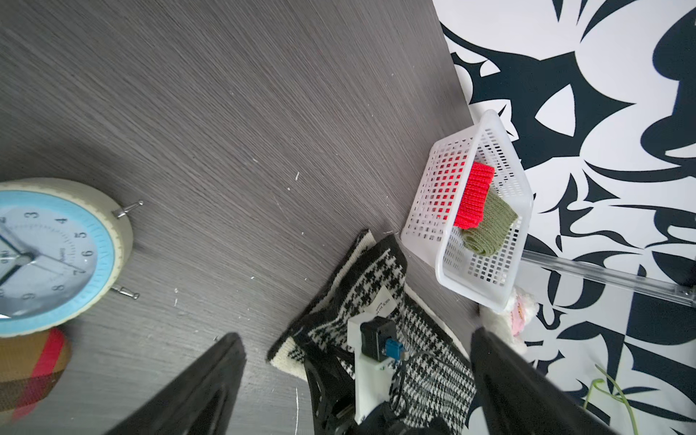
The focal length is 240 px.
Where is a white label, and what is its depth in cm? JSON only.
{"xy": [382, 305], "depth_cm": 38.1}
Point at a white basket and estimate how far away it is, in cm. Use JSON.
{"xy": [479, 277], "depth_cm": 57.8}
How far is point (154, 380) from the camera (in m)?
0.226
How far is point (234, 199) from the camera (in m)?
0.251
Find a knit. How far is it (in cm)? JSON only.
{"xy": [469, 213], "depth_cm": 43.1}
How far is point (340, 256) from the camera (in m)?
0.351
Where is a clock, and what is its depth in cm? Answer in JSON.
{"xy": [66, 231], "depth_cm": 14.9}
